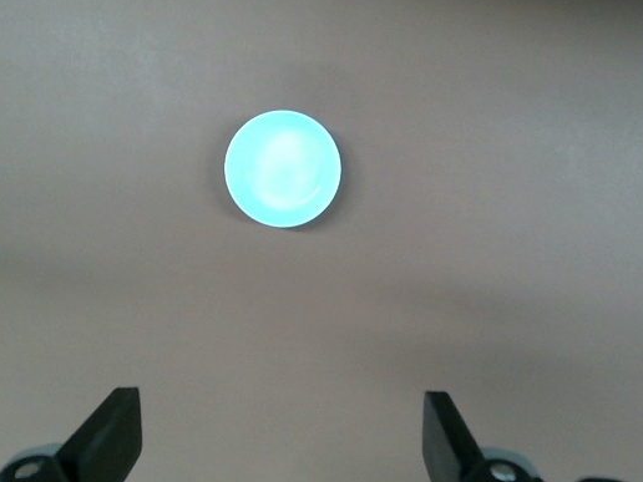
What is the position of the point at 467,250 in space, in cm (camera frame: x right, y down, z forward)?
(16.9, 1.1, 55.7)

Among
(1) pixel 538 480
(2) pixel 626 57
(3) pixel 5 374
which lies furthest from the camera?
(3) pixel 5 374

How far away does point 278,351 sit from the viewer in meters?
0.58

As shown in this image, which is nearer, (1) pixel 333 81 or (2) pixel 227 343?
(1) pixel 333 81

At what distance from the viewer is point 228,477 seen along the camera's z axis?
1.977ft

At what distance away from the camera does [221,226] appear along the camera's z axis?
0.55 metres

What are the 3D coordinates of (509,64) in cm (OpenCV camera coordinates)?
(20.7, -19.5, 52.4)

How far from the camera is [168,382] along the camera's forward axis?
58.2 cm

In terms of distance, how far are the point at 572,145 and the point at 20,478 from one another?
0.58 meters

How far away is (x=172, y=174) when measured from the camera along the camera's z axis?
1.780 feet

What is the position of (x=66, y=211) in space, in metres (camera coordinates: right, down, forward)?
(-0.293, -0.035, 0.548)

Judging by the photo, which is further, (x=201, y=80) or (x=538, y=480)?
(x=201, y=80)

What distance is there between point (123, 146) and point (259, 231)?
7.09 inches

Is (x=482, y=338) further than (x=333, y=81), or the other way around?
(x=482, y=338)

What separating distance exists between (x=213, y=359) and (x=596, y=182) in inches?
19.24

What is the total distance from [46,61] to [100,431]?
1.740ft

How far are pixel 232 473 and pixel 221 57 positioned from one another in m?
0.50

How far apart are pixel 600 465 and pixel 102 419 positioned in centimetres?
66.0

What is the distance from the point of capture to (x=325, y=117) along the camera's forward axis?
533mm

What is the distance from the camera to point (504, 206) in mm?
549

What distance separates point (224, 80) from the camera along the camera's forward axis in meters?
0.53

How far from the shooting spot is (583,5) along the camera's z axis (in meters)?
0.52

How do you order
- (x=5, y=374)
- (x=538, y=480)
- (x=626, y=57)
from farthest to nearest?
(x=5, y=374)
(x=626, y=57)
(x=538, y=480)
